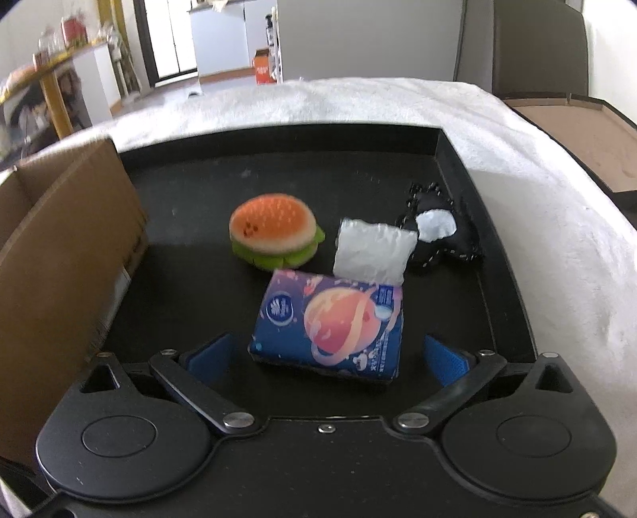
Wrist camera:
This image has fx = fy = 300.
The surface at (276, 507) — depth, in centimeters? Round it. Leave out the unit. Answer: 3
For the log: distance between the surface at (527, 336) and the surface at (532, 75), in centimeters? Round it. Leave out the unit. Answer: 72
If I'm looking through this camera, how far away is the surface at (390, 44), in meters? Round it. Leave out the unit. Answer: 1.13
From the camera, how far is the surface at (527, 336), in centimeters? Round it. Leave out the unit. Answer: 12
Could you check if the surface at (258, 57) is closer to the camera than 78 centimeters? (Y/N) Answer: N
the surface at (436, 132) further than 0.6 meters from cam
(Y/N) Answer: N
